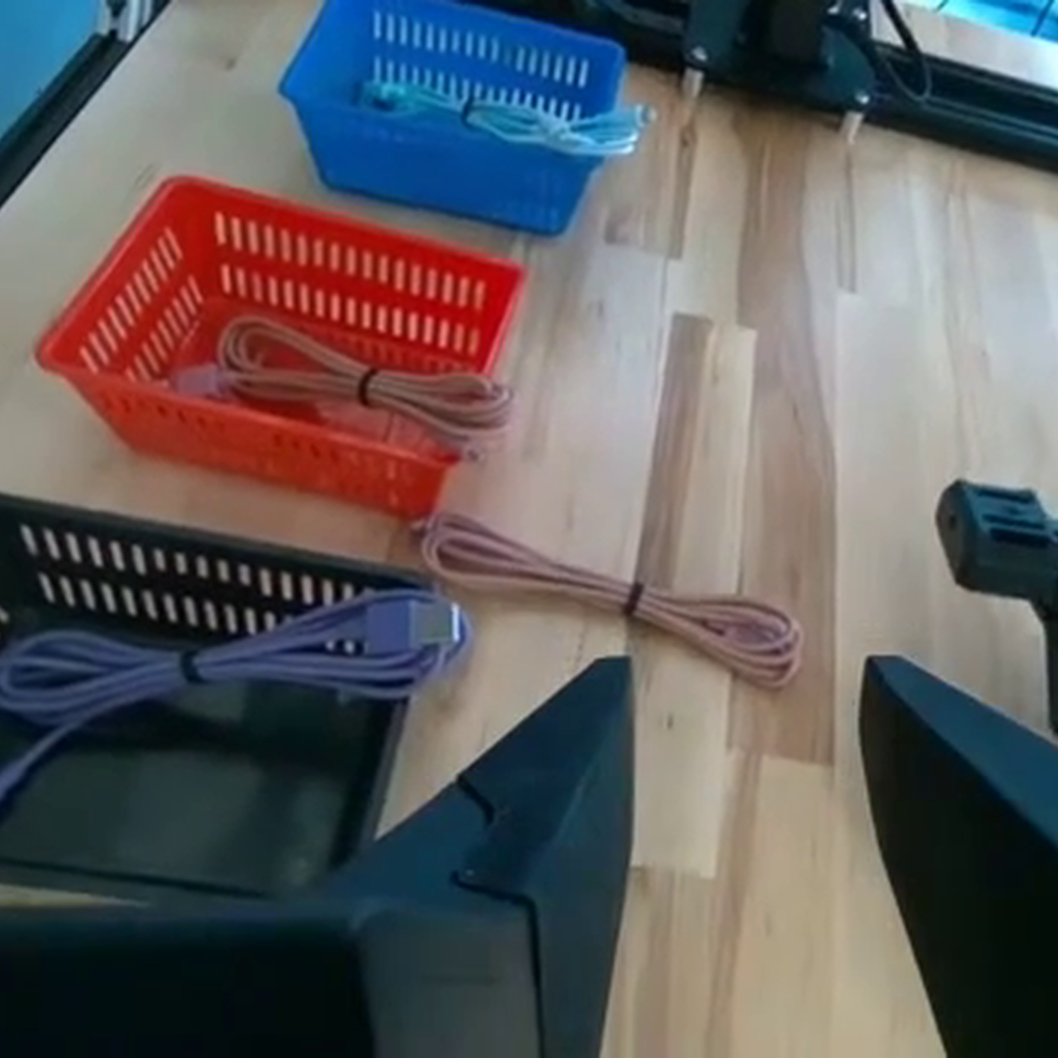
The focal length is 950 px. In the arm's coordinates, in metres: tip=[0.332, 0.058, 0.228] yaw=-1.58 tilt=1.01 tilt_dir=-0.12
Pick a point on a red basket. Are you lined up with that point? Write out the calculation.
Red basket: pixel (224, 254)
Going straight down, the gripper lands at: (566, 1040)
Gap right in the picture ≈ -0.174 m
Gap up in the picture ≈ 0.292 m
Picture right, in the arm's axes = (cos(yaw), sin(yaw)) = (cos(-1.58), sin(-1.58)) = (-0.009, -1.000)
Picture up, in the arm's axes = (-sin(yaw), cos(yaw)) = (1.000, -0.009)
Move = gap right × picture right + gap up × picture up = -0.174 × (-0.009, -1.000) + 0.292 × (1.000, -0.009) = (0.294, 0.171) m
Target = tip + move = (0.332, 0.058) + (0.294, 0.171) = (0.626, 0.229) m
Distance to move = √(0.294² + 0.171²) = 0.340 m
Lined up (within 0.02 m)? 0.340 ≥ 0.02, so no
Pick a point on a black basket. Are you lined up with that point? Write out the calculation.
Black basket: pixel (213, 797)
Going straight down, the gripper lands at: (566, 1040)
Gap right in the picture ≈ -0.123 m
Gap up in the picture ≈ 0.067 m
Picture right, in the arm's axes = (cos(yaw), sin(yaw)) = (cos(-1.58), sin(-1.58)) = (-0.009, -1.000)
Picture up, in the arm's axes = (-sin(yaw), cos(yaw)) = (1.000, -0.009)
Move = gap right × picture right + gap up × picture up = -0.123 × (-0.009, -1.000) + 0.067 × (1.000, -0.009) = (0.068, 0.122) m
Target = tip + move = (0.332, 0.058) + (0.068, 0.122) = (0.400, 0.180) m
Distance to move = √(0.068² + 0.122²) = 0.140 m
Lined up (within 0.02 m)? 0.140 ≥ 0.02, so no
